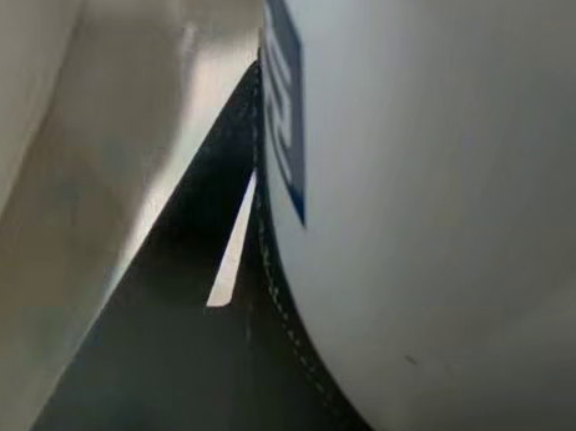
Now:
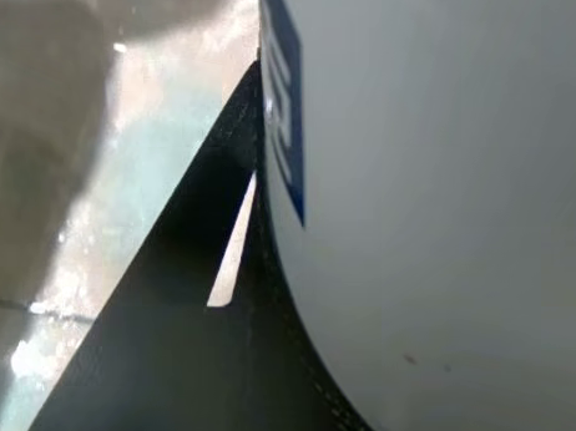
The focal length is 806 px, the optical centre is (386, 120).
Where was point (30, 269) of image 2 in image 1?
[119, 235]
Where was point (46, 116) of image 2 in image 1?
[137, 109]
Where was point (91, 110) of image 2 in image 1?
[174, 106]
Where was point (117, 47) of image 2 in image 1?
[198, 54]
